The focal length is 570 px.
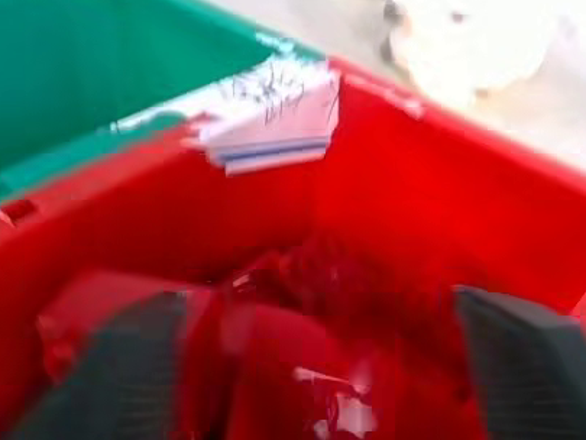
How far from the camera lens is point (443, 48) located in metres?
0.359

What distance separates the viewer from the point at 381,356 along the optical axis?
0.129 meters

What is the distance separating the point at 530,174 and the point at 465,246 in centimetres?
3.2

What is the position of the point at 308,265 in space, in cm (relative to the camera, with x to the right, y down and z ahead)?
(0.6, 1.6, 19.8)

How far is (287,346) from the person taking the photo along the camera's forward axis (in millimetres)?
125

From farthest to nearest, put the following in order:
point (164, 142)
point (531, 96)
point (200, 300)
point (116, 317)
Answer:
1. point (531, 96)
2. point (164, 142)
3. point (200, 300)
4. point (116, 317)

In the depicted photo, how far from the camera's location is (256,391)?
0.396ft

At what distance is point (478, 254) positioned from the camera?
187 millimetres

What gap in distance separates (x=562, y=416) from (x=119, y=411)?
5.2 centimetres

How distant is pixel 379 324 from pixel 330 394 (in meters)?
0.087

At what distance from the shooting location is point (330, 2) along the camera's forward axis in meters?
0.496

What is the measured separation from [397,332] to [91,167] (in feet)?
0.383

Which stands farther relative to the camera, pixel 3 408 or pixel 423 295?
pixel 423 295

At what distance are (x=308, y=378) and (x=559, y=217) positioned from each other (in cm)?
9.6

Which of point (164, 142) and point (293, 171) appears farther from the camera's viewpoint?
point (293, 171)

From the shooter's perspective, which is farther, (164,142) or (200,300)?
(164,142)

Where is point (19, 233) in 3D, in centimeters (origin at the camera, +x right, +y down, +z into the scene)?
(-5.8, 0.3, 12.2)

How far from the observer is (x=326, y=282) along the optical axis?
0.197 m

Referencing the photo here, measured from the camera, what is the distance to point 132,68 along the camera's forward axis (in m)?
0.259

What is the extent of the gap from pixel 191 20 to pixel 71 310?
0.487 ft

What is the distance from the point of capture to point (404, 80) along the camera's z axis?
0.386 metres

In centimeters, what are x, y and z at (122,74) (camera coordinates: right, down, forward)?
(-7.7, -6.5, 26.4)

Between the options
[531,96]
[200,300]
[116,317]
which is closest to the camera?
[116,317]
